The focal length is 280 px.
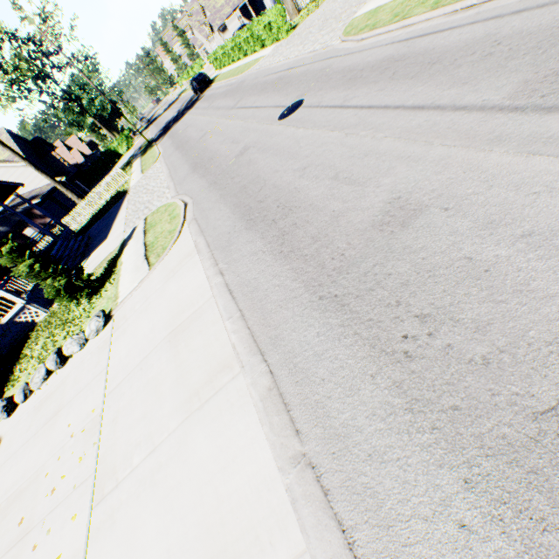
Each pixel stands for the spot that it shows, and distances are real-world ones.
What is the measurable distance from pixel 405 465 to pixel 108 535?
415 centimetres

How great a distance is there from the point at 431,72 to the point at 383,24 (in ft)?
17.4

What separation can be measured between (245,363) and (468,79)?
6454 mm

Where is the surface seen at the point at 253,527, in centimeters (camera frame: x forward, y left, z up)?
(283, 26, -251)

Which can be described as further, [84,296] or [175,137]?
[175,137]

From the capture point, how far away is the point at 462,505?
6.96ft

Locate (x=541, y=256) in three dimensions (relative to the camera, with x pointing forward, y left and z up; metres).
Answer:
(2.79, -2.61, 0.23)

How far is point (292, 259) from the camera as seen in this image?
503 cm

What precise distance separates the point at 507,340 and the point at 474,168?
102 inches

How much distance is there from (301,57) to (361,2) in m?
3.79

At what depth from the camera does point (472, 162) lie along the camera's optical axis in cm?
400

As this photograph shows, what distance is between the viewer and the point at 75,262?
15750mm

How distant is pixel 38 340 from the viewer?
1141 centimetres

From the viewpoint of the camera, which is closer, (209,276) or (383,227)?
(383,227)

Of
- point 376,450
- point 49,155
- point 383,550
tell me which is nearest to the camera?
point 383,550

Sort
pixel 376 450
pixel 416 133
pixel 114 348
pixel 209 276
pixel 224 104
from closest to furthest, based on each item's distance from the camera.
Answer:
pixel 376 450 < pixel 416 133 < pixel 209 276 < pixel 114 348 < pixel 224 104

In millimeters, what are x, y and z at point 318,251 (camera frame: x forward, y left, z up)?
(4762, -662, 484)

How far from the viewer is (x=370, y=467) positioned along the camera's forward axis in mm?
2580

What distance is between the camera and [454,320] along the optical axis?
290 centimetres

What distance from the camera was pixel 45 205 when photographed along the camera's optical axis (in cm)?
3083

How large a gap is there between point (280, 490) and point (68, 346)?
8146mm

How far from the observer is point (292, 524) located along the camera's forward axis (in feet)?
8.76

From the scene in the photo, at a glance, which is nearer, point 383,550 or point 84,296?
point 383,550
